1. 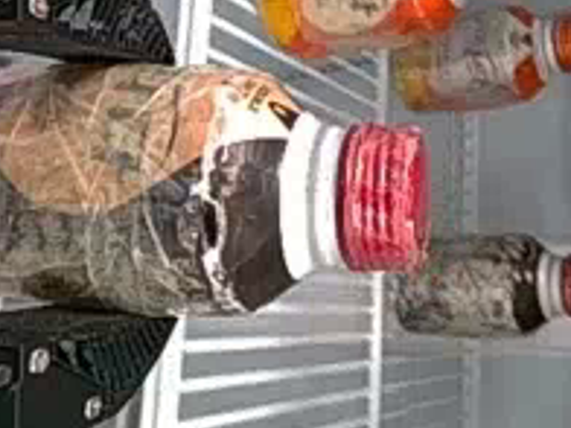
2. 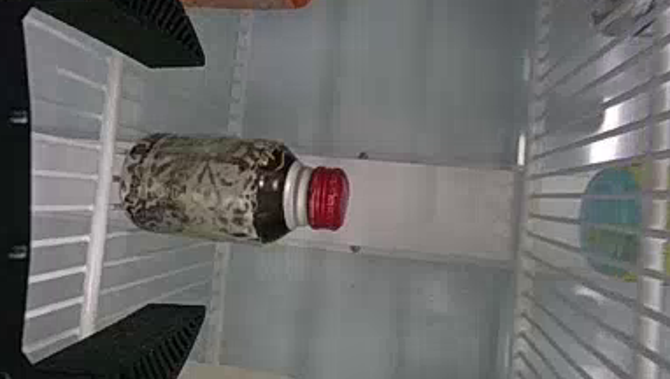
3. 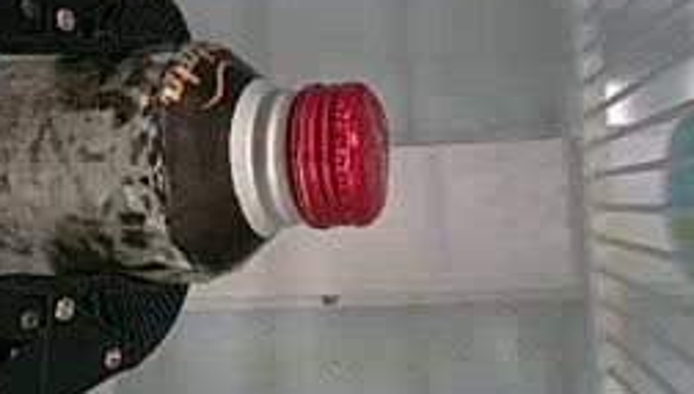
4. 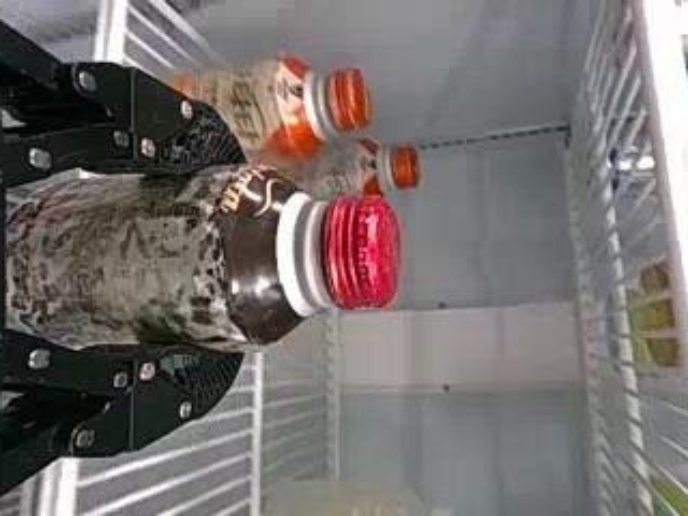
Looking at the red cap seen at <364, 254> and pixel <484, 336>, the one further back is pixel <484, 336>.
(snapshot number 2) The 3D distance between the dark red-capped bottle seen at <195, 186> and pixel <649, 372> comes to 0.235 m.
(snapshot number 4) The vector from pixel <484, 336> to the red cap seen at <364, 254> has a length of 0.409 m.
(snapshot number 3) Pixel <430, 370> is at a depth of 0.351 m.
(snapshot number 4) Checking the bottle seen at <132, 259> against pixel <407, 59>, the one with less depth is the bottle seen at <132, 259>.
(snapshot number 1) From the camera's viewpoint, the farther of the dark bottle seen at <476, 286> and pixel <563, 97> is pixel <563, 97>.
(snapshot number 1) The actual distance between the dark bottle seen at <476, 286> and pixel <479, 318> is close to 0.019 m.
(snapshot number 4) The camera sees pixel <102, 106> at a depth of 0.119 m.
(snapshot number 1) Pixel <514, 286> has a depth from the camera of 0.353 m.
